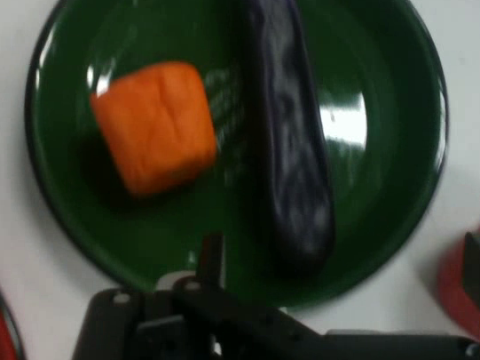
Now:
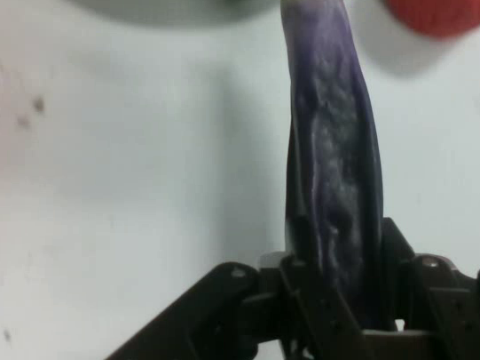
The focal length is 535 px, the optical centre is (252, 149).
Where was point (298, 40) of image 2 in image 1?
moved
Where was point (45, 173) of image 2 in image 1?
out of view
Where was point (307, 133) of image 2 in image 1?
moved
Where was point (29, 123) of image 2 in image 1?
out of view
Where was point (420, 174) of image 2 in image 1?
out of view
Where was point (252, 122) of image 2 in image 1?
out of view
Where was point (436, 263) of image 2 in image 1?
on the gripper
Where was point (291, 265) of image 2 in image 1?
on the gripper
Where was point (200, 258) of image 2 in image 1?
out of view
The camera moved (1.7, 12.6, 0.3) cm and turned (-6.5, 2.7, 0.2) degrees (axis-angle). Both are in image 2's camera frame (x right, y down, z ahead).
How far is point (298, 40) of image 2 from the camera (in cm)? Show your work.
In image 1: it moved, so can't triangulate
Depth ≈ 18.1 cm
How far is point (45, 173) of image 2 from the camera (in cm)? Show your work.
In image 1: out of view, so can't triangulate
Depth ≈ 27.7 cm
